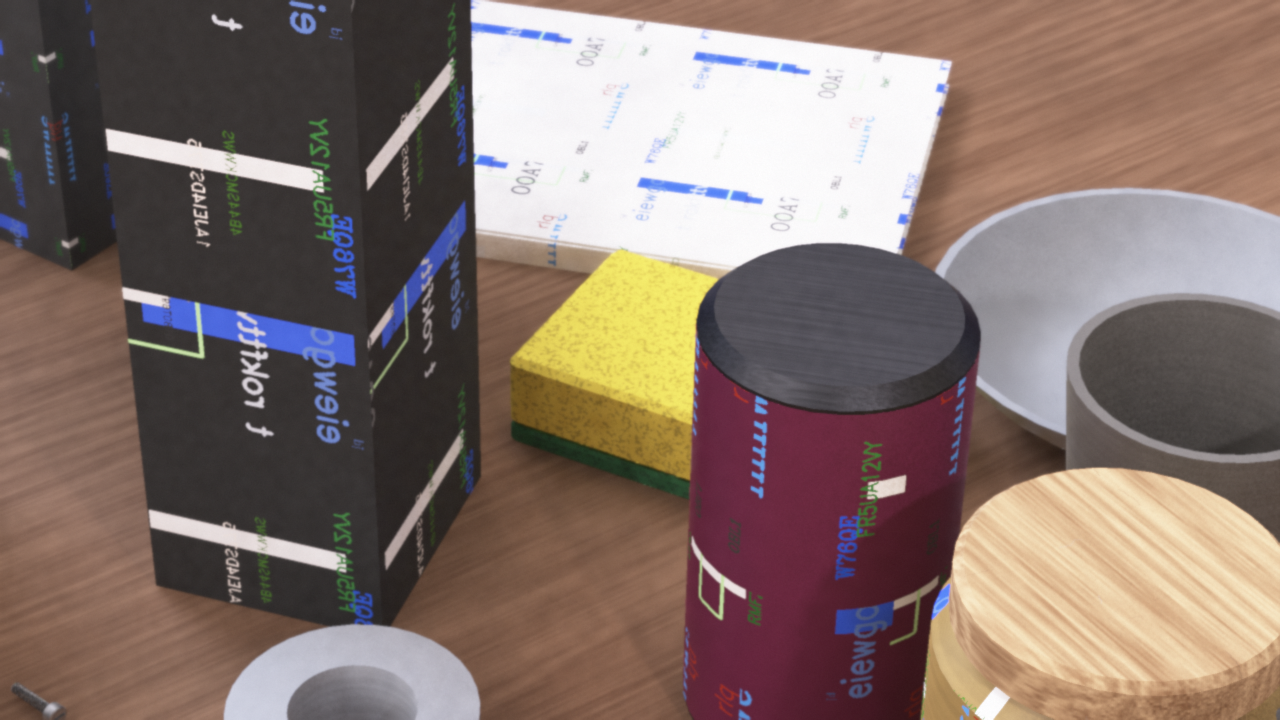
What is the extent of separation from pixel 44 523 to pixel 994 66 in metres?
0.390

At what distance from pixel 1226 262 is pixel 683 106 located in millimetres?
192

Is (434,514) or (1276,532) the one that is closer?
(1276,532)

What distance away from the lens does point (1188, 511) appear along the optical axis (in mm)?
581

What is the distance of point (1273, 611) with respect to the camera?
556 millimetres

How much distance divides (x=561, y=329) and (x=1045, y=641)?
26.9 cm

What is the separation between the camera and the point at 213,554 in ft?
2.372

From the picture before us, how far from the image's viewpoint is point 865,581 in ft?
2.100

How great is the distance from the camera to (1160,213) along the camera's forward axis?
85.3cm

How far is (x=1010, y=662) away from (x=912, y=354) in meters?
0.096

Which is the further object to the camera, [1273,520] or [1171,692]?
[1273,520]

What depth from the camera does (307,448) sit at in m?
0.691

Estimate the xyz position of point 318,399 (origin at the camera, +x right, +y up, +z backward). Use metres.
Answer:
(-0.080, -0.010, -0.680)

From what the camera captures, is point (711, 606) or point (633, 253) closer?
point (711, 606)

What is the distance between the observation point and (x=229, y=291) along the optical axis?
2.196 ft

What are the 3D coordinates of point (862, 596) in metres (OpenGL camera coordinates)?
(0.052, -0.055, -0.643)

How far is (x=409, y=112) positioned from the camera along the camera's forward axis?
0.661m
